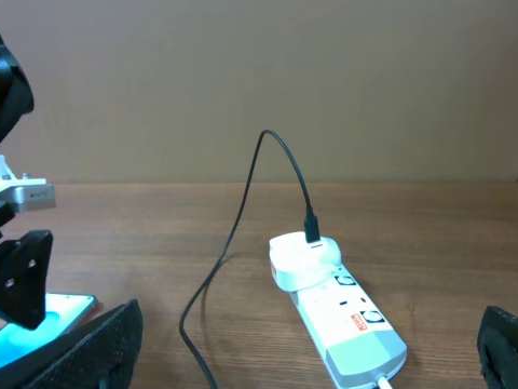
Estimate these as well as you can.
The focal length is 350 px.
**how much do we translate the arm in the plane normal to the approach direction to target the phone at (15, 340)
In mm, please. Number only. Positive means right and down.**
[-276, 188]

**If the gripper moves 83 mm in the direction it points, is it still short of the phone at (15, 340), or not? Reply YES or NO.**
YES

